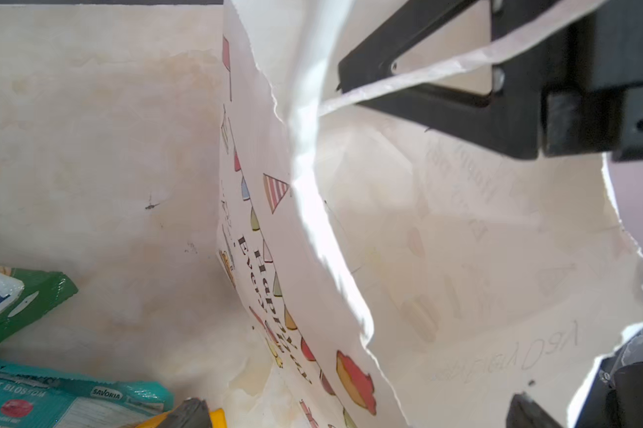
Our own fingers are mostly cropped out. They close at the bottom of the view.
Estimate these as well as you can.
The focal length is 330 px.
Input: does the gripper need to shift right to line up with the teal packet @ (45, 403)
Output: Nope
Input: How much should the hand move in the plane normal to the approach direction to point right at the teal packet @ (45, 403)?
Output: Left: 214mm and down: 118mm
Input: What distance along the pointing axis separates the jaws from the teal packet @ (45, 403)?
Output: 96mm
